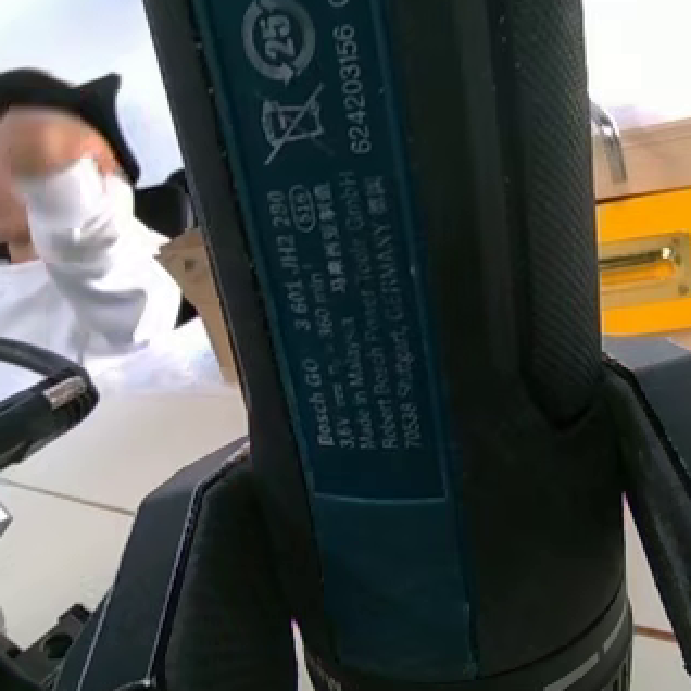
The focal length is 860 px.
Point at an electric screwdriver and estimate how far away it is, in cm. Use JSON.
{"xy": [370, 42], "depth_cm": 6.3}
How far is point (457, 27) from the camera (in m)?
0.063
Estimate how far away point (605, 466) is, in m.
0.083
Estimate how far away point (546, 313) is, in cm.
7.3
